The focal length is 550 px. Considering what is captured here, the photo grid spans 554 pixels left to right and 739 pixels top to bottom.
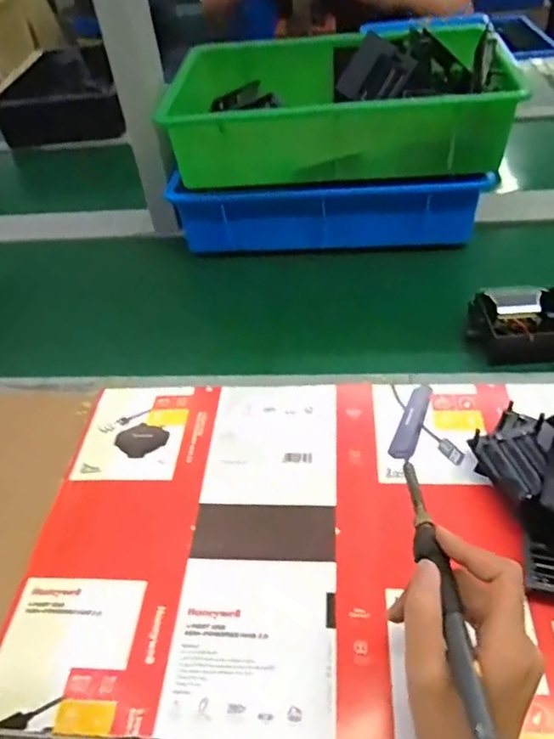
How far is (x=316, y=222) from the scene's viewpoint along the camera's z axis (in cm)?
73.1

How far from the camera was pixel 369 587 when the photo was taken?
0.420 metres

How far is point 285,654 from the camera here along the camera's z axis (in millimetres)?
388

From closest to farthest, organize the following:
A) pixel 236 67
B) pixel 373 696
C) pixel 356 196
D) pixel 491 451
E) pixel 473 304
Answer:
pixel 373 696
pixel 491 451
pixel 473 304
pixel 356 196
pixel 236 67

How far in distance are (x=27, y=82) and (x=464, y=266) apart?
3.755 ft

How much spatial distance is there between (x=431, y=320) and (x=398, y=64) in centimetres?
35.6

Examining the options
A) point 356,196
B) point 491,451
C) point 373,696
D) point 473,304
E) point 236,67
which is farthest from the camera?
point 236,67

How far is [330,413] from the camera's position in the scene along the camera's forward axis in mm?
543

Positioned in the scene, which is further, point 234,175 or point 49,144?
point 49,144

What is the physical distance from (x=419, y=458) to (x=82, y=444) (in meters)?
0.324

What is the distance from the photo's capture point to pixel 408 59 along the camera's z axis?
0.735 meters

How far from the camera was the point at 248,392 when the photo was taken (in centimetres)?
57.4

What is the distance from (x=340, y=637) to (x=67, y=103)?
1143 mm

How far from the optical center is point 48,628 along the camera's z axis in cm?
42.0

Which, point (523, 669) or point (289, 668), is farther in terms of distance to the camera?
point (289, 668)

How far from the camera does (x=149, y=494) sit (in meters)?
0.493

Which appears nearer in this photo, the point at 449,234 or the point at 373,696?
the point at 373,696

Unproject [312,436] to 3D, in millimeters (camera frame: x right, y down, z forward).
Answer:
(33, 63, 523)

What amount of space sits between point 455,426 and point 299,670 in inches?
10.05

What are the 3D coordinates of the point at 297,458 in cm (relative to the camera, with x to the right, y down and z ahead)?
(1.9, 8.1, 50.5)

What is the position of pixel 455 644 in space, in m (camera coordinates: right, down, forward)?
(0.097, 0.149, 0.299)

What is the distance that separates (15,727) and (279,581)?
0.202 metres

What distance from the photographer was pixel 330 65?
2.577 feet
